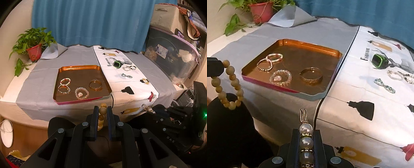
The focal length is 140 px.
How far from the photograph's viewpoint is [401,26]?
1.907 feet

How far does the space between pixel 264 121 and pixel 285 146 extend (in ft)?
1.216

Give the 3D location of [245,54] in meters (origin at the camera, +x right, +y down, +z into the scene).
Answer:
(-0.243, -0.115, 0.470)

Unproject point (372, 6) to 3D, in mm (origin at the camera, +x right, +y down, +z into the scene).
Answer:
(359, -458, 657)

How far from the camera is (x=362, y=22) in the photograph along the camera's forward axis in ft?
2.408

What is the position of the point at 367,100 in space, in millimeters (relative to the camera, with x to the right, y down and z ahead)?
(141, 39, 317)

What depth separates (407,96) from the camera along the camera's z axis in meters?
0.338

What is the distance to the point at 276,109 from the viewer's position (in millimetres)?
350

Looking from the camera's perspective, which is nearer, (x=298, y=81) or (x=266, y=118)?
(x=298, y=81)

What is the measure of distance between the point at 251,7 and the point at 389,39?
0.816 meters

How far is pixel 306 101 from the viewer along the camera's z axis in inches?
12.06

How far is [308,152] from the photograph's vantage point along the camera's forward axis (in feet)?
0.319

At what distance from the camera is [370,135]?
0.851 feet

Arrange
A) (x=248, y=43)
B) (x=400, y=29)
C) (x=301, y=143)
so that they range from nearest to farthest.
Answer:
1. (x=301, y=143)
2. (x=248, y=43)
3. (x=400, y=29)

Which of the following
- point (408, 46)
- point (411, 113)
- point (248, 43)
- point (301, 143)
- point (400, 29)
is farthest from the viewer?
point (408, 46)

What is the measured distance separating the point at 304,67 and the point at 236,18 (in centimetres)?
59.9

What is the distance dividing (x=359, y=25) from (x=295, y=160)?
0.869 meters

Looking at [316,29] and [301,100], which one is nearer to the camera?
[301,100]

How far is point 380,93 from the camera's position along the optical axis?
341 mm

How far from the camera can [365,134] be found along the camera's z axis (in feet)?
0.867

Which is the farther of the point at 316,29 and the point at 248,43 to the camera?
the point at 316,29

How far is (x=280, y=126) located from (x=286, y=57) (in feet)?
0.741

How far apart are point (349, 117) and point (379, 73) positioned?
22.1 centimetres
